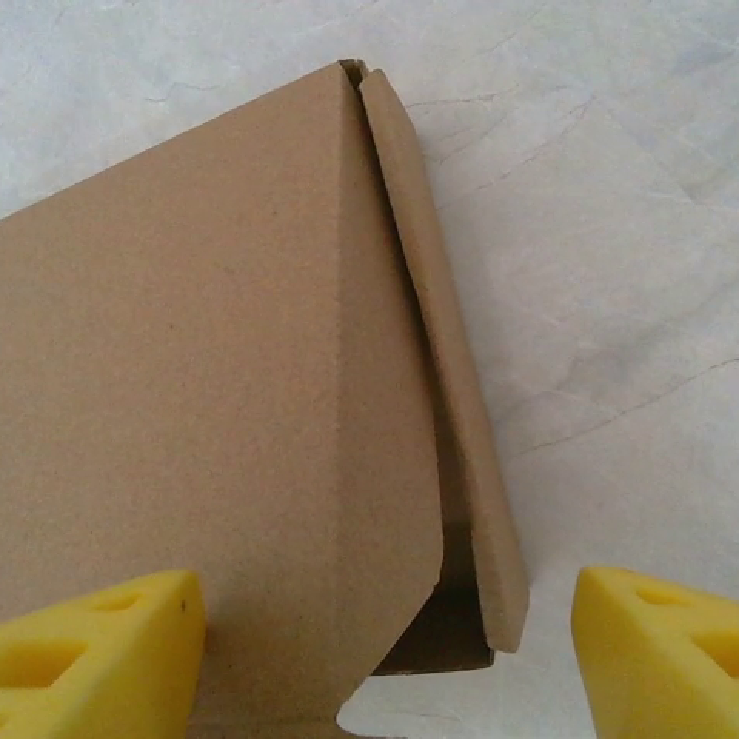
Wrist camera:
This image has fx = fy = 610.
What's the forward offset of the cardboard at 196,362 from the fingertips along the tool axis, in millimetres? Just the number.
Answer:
48
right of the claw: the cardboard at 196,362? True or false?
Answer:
false
